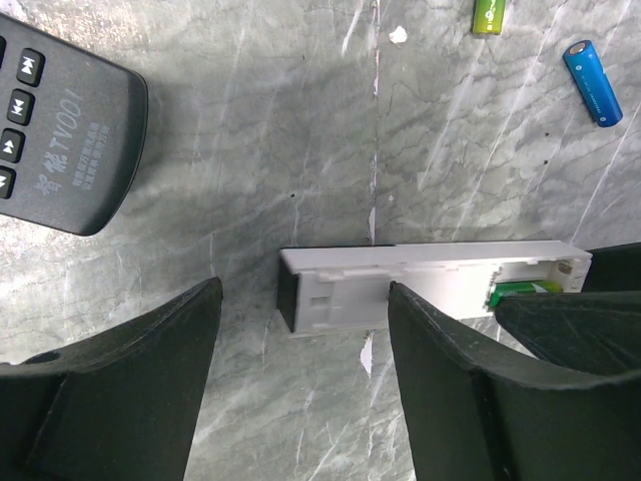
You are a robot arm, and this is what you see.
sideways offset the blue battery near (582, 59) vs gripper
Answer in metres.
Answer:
right: 0.115m
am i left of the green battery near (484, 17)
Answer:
yes
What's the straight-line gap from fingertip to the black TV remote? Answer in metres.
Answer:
0.090m
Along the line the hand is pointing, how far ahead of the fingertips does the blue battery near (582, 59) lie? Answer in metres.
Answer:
0.083m
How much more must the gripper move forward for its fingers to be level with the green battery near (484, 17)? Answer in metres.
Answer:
0.075m
